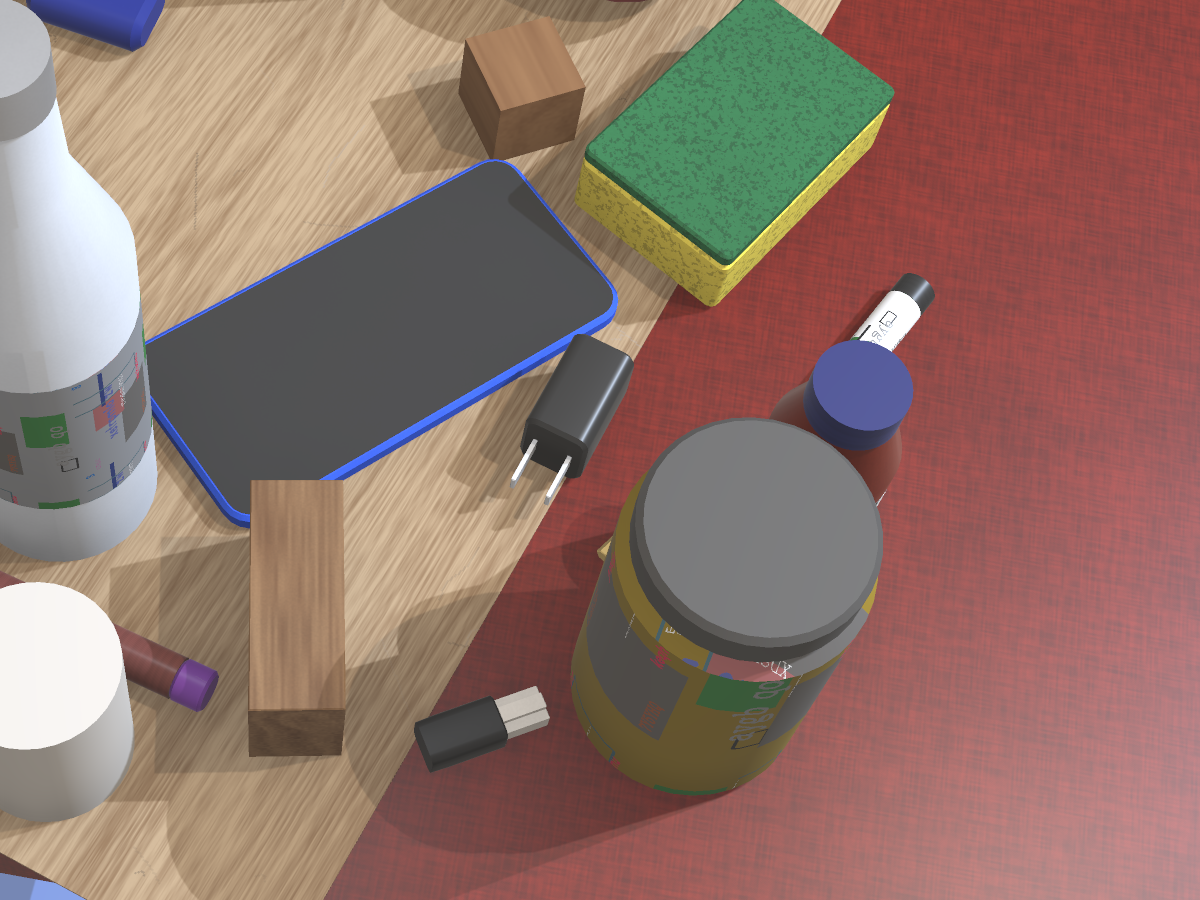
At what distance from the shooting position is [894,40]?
2.786ft

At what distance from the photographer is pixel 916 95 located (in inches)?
33.01

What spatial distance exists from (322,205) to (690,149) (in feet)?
0.432

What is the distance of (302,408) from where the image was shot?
2.404 feet

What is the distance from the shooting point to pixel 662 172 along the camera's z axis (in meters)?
0.763

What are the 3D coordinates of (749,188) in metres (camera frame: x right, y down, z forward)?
(0.052, -0.091, 0.765)

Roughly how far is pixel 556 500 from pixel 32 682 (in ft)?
0.645

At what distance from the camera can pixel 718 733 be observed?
0.642 metres

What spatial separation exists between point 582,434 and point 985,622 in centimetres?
15.1

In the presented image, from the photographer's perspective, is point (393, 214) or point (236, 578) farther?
point (393, 214)

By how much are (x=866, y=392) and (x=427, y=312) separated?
0.597ft

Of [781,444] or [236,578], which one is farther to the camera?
[236,578]

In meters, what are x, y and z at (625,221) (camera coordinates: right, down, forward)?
(0.009, -0.081, 0.777)

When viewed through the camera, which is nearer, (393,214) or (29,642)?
(29,642)

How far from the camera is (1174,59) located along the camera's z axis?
2.834 ft

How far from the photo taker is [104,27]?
2.575ft

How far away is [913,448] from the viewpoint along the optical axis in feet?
2.521
